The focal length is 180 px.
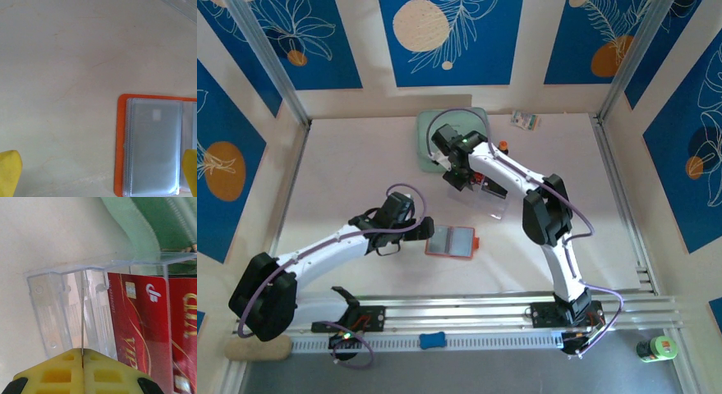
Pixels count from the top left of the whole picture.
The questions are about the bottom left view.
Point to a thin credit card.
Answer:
[82,316]

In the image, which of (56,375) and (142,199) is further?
(142,199)

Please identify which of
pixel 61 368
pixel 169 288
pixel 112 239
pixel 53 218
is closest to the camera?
pixel 61 368

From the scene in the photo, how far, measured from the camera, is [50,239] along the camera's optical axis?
0.531 ft

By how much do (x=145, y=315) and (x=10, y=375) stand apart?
0.157 m

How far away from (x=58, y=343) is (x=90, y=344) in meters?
0.037

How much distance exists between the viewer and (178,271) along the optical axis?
12.6cm

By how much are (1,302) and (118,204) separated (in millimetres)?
133

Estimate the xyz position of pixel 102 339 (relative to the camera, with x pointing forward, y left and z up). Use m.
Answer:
(0.204, -0.004, -0.049)

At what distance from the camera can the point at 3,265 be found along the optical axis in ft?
0.504

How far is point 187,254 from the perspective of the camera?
11.8cm

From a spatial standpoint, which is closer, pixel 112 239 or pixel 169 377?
pixel 169 377

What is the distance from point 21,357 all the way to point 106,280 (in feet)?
0.402

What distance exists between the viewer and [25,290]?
0.165 meters

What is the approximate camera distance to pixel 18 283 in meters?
0.162

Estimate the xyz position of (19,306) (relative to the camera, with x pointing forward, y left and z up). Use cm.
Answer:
(16.8, 7.7, -1.1)

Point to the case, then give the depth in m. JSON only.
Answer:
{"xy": [53, 311], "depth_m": 0.180}

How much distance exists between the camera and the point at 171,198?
0.340ft

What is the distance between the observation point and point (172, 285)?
0.114 m
